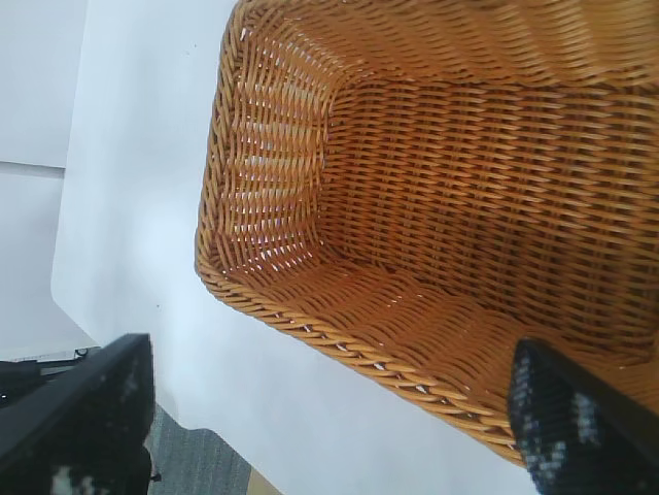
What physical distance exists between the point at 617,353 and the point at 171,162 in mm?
405

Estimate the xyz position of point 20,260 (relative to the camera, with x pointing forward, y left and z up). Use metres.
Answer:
(0.697, 0.408, -0.032)

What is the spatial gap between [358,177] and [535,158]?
114 millimetres

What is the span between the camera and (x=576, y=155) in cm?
26.3

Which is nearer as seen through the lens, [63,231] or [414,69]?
[414,69]

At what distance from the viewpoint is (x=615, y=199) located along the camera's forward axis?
252 mm

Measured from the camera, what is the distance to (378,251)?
0.338 meters

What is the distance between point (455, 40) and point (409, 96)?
61 mm

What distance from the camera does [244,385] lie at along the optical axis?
42.9 centimetres

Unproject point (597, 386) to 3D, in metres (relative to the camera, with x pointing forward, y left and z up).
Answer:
(0.097, -0.048, -0.027)

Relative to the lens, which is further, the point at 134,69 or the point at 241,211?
the point at 134,69

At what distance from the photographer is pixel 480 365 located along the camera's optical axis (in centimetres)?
24.0

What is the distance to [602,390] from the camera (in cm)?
9.5

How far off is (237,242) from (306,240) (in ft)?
0.182

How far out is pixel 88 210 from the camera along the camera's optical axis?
2.029 ft

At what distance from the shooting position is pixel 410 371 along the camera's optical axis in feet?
0.767

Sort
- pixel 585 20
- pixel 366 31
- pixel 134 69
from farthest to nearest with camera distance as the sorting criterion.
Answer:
pixel 134 69 > pixel 366 31 > pixel 585 20

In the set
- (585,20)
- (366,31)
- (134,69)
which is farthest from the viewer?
(134,69)

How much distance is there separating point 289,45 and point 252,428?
0.286m

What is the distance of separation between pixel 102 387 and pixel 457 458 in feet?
0.833

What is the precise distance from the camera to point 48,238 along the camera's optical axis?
70.8cm

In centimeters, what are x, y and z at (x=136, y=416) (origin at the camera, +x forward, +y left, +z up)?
(11.0, 4.1, -3.7)

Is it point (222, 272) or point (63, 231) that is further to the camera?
point (63, 231)
